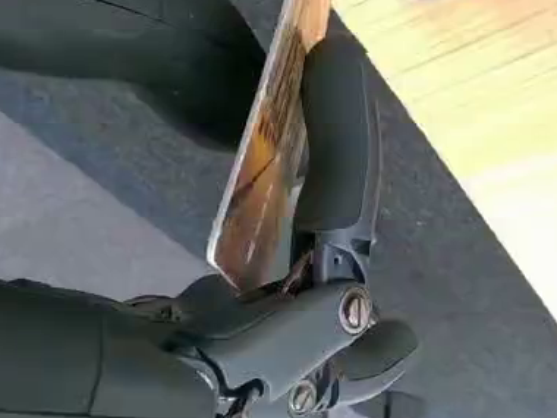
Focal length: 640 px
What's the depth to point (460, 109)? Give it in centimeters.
The depth is 26.1 cm.
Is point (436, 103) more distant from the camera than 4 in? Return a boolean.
True
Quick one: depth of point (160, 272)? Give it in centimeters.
Close to 193.8 cm.
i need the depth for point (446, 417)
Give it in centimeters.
244.6 cm or so.
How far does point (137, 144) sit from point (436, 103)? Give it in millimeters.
I get 1309 mm.
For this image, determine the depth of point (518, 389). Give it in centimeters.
The depth is 219.7 cm.
